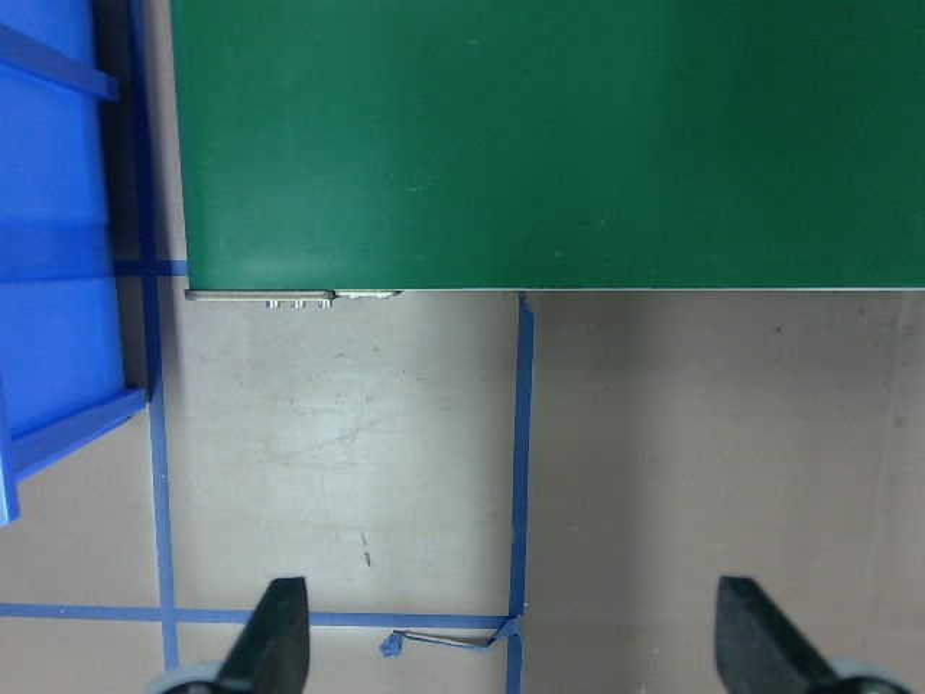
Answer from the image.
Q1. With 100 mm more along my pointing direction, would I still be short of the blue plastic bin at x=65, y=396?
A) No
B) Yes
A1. B) Yes

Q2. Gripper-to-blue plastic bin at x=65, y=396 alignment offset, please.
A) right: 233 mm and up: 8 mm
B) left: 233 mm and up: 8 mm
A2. B) left: 233 mm and up: 8 mm

